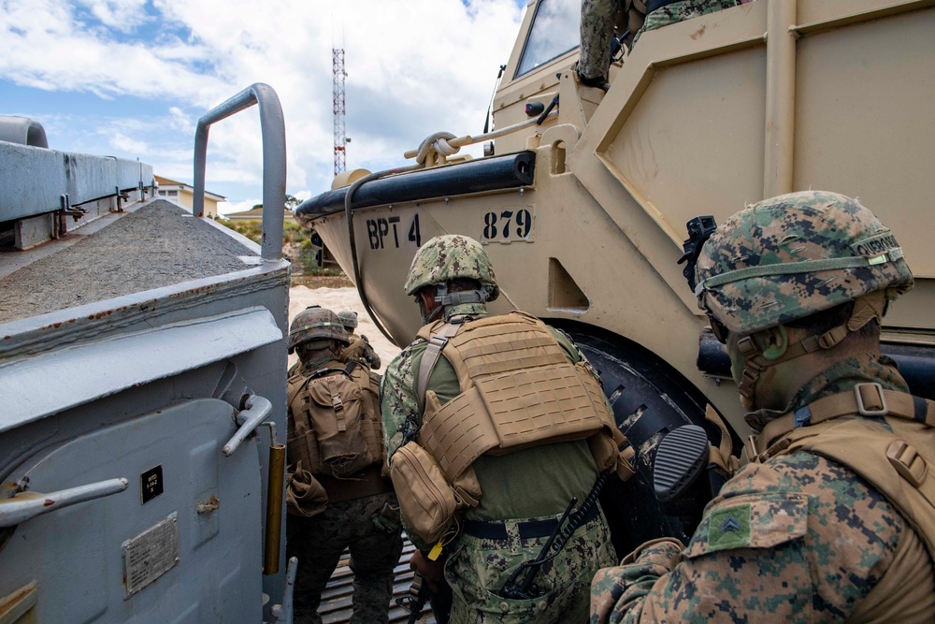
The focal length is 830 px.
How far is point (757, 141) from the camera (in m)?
2.44
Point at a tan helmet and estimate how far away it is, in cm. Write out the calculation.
Position in the image: (452, 265)
Edges: (412, 263), (493, 268)
Size in pixels = √((493 - 412)² + (268 - 263)²) = 81 px
Real size ≈ 26.5 cm
Distance = focal length × real size / size in pixels = 830 × 26.5 / 81 = 271.5 cm
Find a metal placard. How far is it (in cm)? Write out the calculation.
Position in the image: (151, 554)
Edges: (123, 599), (178, 514)
Size in pixels = √((178 - 123)² + (599 - 514)²) = 101 px
Real size ≈ 20.9 cm
Distance = focal length × real size / size in pixels = 830 × 20.9 / 101 = 171.8 cm
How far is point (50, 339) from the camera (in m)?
1.60
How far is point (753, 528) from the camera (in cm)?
152.6
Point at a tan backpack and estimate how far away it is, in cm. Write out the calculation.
Position in the image: (334, 421)
Edges: (334, 368), (335, 476)
Size in pixels = √((335 - 334)² + (476 - 368)²) = 108 px
Real size ≈ 39.7 cm
Distance = focal length × real size / size in pixels = 830 × 39.7 / 108 = 305.1 cm
